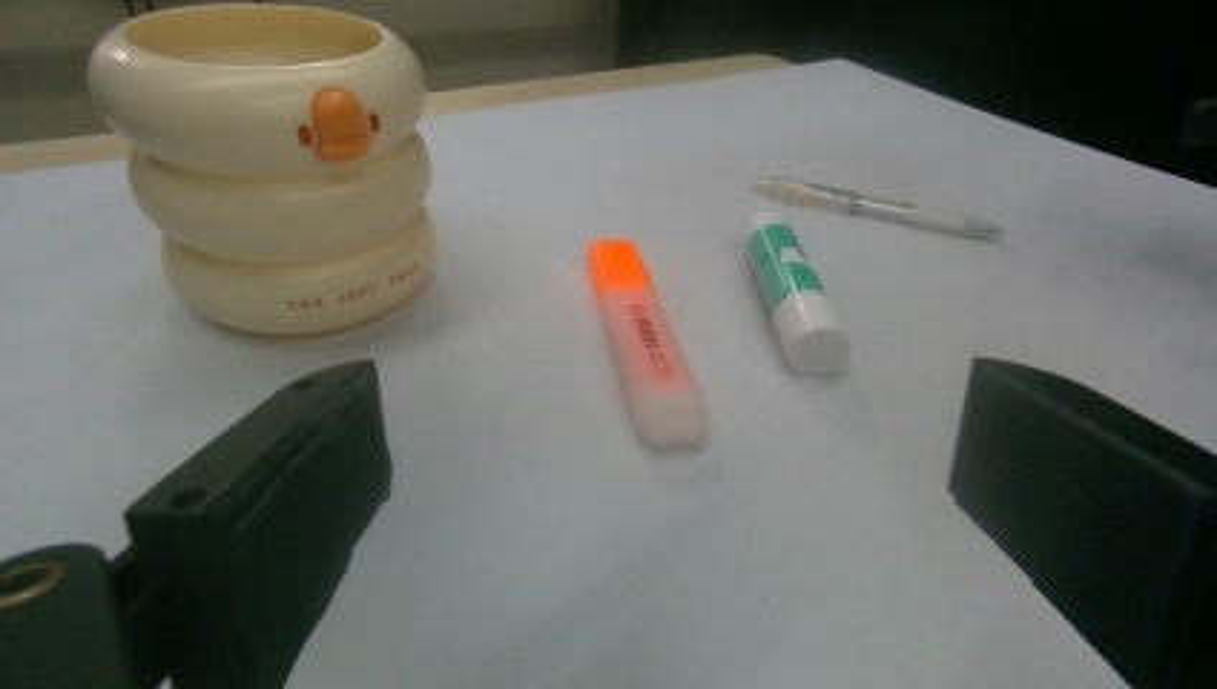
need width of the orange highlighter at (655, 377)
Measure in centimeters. Roughly 2.4 centimeters.
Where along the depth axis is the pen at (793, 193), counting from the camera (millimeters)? Approximately 375 millimeters.
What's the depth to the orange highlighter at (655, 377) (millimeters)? About 227 millimeters.
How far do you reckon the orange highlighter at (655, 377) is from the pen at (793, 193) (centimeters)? About 20.4 centimeters.
